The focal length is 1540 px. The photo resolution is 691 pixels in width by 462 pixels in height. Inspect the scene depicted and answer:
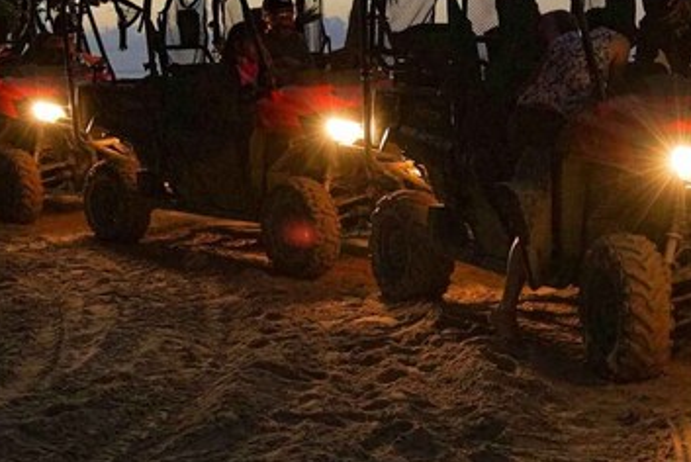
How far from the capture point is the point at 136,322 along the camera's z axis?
29.1 ft

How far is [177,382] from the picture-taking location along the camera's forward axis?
728cm

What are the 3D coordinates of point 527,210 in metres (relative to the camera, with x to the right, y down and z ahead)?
(0.91, -0.10, 7.74)

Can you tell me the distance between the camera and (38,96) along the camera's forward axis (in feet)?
43.1

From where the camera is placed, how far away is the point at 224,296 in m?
9.73

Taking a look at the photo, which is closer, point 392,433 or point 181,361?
point 392,433

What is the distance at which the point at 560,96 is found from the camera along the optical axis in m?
7.66

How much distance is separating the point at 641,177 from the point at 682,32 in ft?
4.03

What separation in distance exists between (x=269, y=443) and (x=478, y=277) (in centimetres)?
434

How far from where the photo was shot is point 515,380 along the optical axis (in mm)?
7211

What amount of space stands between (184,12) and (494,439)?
571 centimetres

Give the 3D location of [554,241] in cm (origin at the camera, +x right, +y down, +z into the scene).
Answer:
(106, 5, 779)

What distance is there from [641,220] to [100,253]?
5.30 metres

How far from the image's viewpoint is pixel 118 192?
12.0 metres

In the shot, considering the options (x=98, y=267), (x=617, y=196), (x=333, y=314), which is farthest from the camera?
(x=98, y=267)

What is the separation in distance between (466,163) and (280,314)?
150 cm

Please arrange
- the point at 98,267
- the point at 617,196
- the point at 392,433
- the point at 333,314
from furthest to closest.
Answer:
1. the point at 98,267
2. the point at 333,314
3. the point at 617,196
4. the point at 392,433

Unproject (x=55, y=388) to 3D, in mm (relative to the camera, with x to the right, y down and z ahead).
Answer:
(-1344, 730, 7147)

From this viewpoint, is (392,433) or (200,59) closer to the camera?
(392,433)

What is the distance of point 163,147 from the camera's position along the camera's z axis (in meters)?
11.4

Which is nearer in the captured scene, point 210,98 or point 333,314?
point 333,314

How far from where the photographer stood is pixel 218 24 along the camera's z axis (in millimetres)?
11284

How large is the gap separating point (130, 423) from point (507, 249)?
2621mm
